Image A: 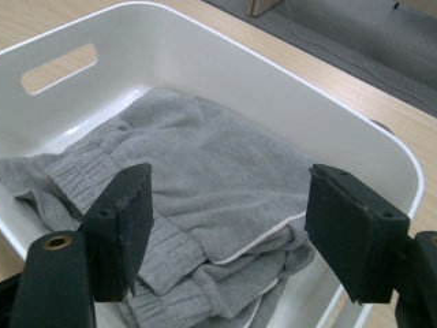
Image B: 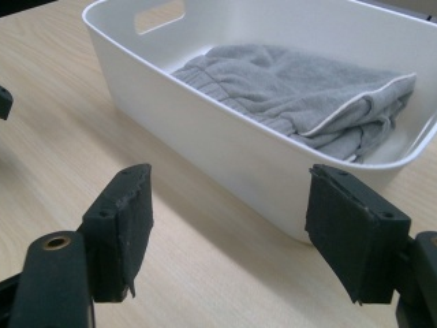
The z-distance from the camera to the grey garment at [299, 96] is 264 millimeters.
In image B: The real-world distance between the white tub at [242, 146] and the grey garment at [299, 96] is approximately 113 millimeters.
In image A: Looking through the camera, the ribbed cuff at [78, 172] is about 217 millimeters away.
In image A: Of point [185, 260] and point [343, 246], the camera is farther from point [185, 260].
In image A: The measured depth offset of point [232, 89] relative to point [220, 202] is 54 millimeters.
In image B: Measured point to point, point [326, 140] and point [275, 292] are 123 millimeters apart.
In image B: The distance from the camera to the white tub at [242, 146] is 179 millimeters.
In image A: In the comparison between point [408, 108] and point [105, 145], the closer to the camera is point [105, 145].
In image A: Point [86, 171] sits 218 millimeters from the camera.
